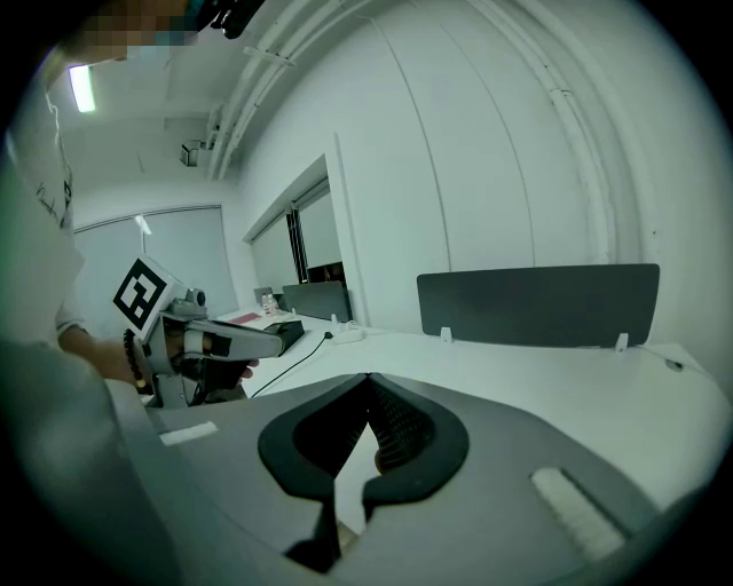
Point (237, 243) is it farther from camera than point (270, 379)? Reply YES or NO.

YES.

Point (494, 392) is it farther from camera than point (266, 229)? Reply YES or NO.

NO.

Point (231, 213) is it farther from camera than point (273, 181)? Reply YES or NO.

YES.

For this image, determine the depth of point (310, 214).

139 centimetres.

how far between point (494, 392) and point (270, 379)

69 centimetres.

